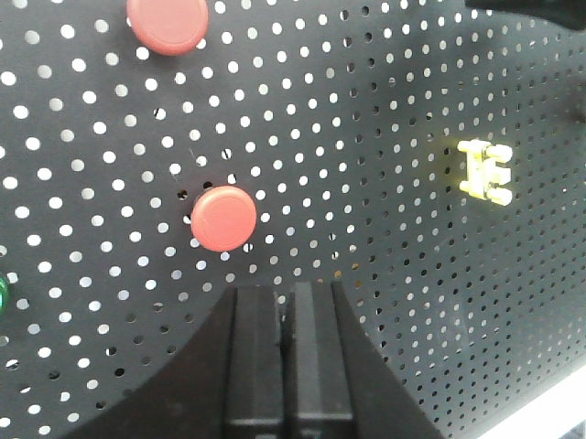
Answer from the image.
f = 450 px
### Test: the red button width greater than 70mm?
no

